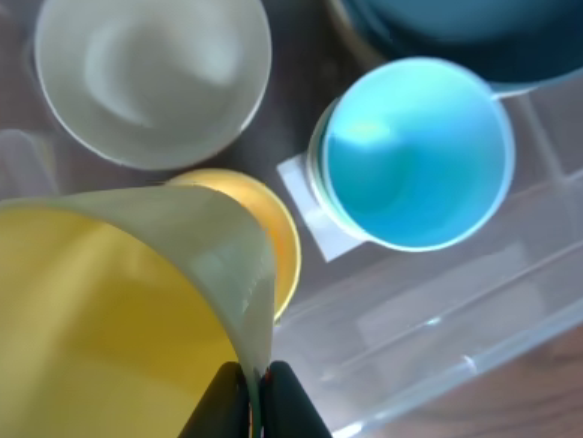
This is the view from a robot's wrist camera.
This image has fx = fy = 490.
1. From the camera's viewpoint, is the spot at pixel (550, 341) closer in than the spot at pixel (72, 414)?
no
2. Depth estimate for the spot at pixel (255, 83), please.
roughly 257 millimetres
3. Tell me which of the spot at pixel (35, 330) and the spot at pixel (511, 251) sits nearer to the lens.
the spot at pixel (35, 330)
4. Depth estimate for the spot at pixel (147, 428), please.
roughly 134 millimetres
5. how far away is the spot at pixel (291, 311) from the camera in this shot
roughly 325 millimetres
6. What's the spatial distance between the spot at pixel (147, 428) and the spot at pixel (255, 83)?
roughly 181 millimetres
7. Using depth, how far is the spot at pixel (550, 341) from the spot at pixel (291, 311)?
roughly 178 millimetres
